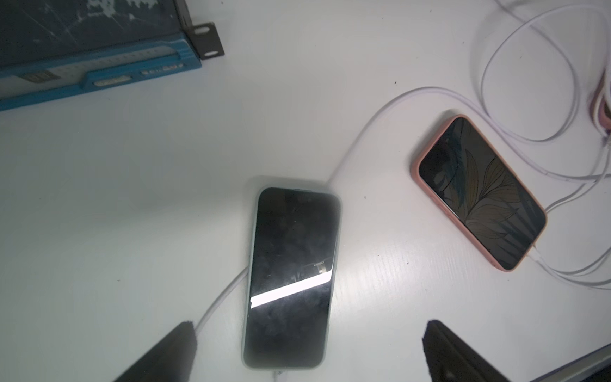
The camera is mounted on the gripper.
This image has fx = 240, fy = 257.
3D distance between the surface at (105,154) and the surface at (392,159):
0.24 metres
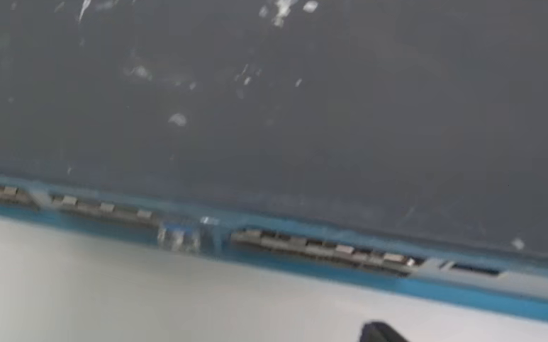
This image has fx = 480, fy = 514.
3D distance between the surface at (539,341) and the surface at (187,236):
0.11 metres
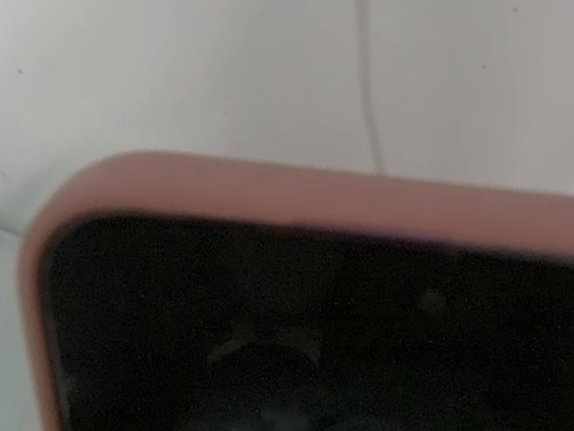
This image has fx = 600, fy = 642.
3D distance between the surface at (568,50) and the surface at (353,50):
0.05 metres
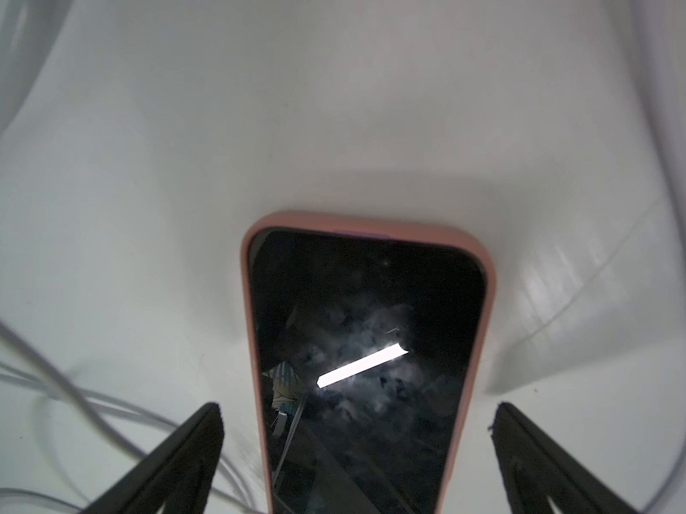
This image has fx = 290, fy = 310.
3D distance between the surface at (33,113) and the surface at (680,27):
0.18 metres
